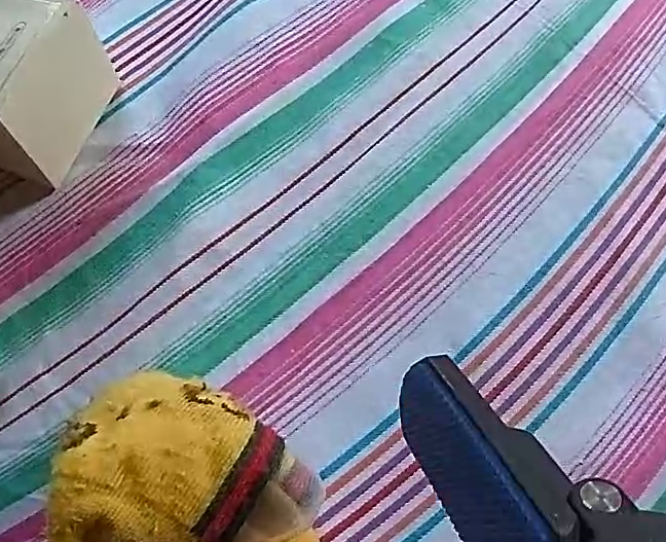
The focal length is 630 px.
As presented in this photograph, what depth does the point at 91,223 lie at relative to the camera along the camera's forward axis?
20.7 cm

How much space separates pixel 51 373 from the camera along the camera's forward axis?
0.187 meters

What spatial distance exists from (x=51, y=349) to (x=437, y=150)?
0.474 ft

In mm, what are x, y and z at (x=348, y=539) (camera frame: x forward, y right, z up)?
(168, 9, -75)

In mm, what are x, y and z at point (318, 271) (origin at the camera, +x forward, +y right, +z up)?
(199, -5, 0)

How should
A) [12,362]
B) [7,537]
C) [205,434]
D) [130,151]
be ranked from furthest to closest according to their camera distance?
[130,151] > [12,362] > [7,537] > [205,434]

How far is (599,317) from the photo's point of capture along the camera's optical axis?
190mm

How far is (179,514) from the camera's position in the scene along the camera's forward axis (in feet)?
0.411

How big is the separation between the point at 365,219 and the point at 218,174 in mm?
52

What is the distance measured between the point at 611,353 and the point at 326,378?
0.295ft

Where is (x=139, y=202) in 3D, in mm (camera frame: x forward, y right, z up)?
(209, -66, 23)

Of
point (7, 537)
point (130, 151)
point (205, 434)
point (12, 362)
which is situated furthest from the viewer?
point (130, 151)

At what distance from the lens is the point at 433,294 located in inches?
7.66

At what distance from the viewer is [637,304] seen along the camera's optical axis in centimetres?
19.0

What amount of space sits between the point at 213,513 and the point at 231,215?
0.105 meters

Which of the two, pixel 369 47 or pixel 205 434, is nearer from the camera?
pixel 205 434

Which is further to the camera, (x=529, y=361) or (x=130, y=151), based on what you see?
(x=130, y=151)

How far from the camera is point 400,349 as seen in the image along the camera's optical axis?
0.189 metres

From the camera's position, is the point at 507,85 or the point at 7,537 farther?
the point at 507,85

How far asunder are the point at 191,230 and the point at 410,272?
0.072 m

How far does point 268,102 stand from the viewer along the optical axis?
22.1 cm

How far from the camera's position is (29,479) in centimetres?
17.4

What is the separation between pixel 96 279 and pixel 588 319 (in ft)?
0.527
